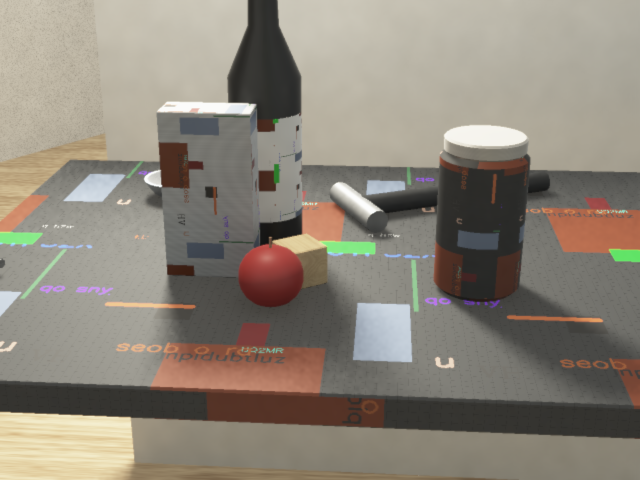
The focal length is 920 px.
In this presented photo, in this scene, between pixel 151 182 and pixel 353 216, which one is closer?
pixel 353 216

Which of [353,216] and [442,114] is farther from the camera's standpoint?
[442,114]

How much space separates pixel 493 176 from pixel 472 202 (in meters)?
0.031

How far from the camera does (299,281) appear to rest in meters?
0.846

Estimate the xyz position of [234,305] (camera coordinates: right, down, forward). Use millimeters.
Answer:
(-81, 62, 864)

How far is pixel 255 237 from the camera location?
0.918m

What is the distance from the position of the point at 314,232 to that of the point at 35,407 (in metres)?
0.401

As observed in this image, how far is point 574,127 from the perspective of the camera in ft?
4.742

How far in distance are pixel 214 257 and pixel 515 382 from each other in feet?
1.097

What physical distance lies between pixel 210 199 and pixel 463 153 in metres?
0.249

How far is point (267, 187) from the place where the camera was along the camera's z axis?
943mm

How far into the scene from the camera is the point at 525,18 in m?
1.389

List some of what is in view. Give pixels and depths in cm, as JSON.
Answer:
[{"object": "box", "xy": [208, 186], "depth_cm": 88.9}]

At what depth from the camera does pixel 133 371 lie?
74.9 cm

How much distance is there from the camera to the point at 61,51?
145.12 inches

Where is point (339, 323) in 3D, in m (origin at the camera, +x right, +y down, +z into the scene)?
(0.018, 0.076, 0.830)

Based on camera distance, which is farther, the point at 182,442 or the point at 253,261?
the point at 182,442

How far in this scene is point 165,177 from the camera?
2.920 ft
